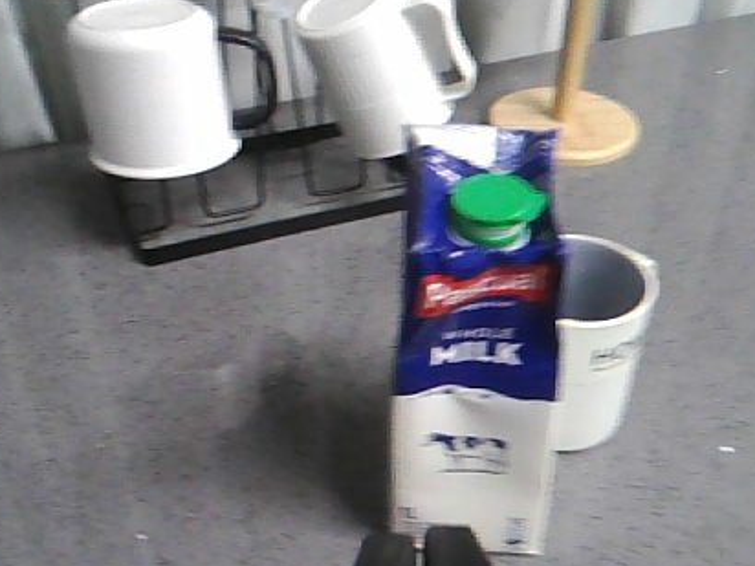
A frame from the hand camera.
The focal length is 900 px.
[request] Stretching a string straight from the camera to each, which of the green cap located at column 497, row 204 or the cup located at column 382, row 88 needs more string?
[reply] the cup
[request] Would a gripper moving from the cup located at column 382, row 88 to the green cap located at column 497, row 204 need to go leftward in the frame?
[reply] no
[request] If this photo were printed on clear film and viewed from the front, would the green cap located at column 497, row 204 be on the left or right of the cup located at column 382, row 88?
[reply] right
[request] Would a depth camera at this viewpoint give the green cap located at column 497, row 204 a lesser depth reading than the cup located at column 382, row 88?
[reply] yes
